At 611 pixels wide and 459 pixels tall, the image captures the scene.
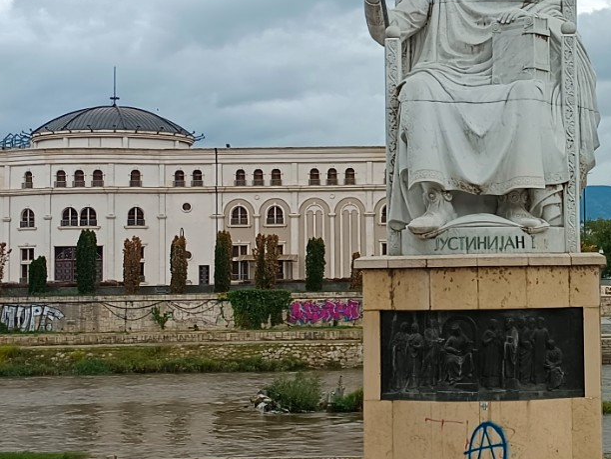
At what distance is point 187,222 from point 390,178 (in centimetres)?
6441

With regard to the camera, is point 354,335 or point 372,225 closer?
point 354,335

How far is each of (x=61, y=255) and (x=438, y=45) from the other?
66.9 metres

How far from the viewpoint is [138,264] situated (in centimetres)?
6709

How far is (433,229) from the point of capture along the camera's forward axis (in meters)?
10.4

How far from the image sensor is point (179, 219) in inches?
2952

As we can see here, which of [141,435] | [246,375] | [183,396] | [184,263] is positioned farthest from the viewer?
[184,263]

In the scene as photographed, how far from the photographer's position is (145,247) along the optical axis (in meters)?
75.2

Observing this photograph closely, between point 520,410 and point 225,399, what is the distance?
2350 cm

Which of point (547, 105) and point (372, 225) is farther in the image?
point (372, 225)

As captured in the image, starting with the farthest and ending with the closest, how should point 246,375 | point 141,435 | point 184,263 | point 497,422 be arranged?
point 184,263
point 246,375
point 141,435
point 497,422

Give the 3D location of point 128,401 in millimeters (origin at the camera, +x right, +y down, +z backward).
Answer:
(-4473, 4469, -33605)

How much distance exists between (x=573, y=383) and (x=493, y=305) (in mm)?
922

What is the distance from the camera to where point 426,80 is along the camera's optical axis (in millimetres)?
10754

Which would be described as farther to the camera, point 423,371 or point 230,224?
point 230,224

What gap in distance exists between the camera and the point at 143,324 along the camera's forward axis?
2210 inches

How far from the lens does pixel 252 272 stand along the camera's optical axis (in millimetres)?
73317

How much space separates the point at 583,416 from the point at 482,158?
2375 mm

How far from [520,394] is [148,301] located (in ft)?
157

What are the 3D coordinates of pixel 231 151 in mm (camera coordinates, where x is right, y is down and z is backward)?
(-4244, -4664, -75182)

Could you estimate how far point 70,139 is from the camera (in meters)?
81.4

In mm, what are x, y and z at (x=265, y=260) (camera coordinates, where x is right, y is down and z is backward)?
(-1771, 1449, -59212)

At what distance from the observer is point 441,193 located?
419 inches
